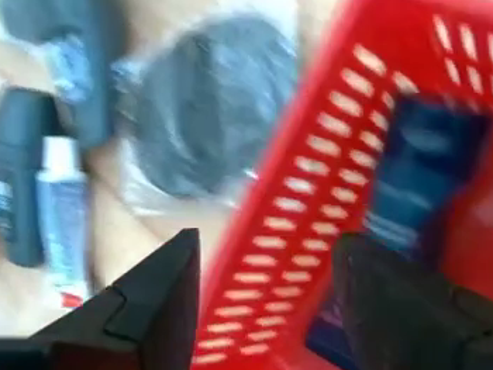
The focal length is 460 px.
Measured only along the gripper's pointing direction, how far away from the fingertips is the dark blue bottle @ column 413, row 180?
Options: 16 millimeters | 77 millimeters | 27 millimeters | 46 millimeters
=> 27 millimeters
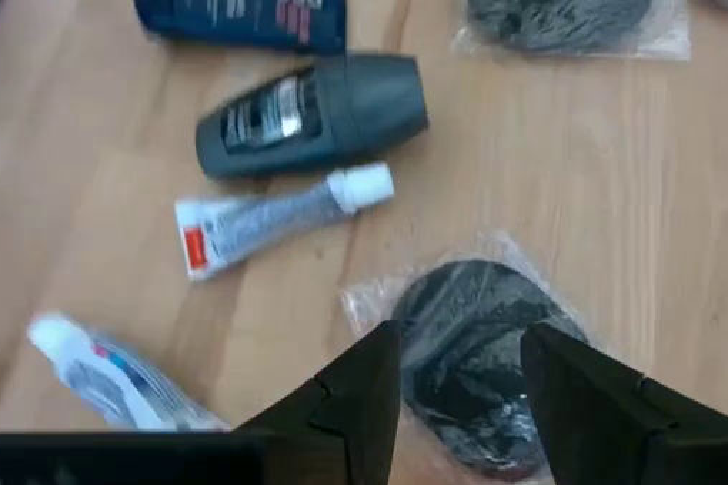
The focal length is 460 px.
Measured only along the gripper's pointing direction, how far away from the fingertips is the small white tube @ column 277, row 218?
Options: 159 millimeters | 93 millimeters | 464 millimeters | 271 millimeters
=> 93 millimeters
